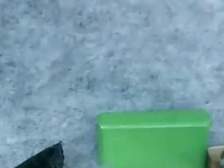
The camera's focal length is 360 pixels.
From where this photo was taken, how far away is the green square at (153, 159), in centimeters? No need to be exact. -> Approx. 12 centimeters.
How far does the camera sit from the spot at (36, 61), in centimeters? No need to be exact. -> Approx. 11 centimeters.
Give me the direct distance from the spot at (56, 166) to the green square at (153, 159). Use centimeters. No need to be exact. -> Approx. 3 centimeters.
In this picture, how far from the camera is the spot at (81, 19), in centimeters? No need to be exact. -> Approx. 11 centimeters.
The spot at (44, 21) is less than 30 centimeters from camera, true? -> Yes.
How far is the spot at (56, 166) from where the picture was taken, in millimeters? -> Approx. 116 millimeters.
